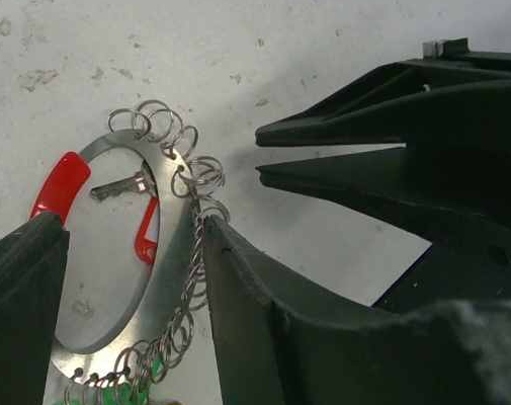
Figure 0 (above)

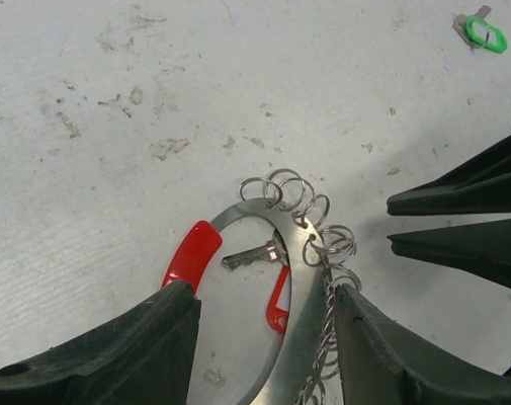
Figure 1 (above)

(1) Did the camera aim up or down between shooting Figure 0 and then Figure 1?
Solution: up
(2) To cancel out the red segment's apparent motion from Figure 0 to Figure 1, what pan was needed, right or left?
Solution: right
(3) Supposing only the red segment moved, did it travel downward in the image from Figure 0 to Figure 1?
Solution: yes
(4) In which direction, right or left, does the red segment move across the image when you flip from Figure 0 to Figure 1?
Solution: right
